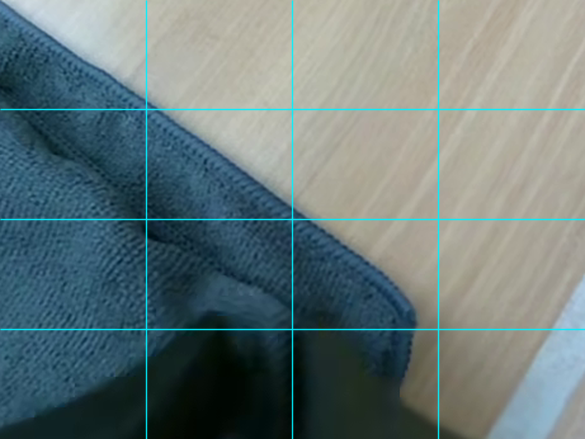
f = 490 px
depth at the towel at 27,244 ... 14.5 cm
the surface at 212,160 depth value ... 15.1 cm
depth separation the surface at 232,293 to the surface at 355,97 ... 2.0 cm
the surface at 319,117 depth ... 15.2 cm
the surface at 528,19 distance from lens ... 14.4 cm
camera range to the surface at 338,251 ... 13.4 cm
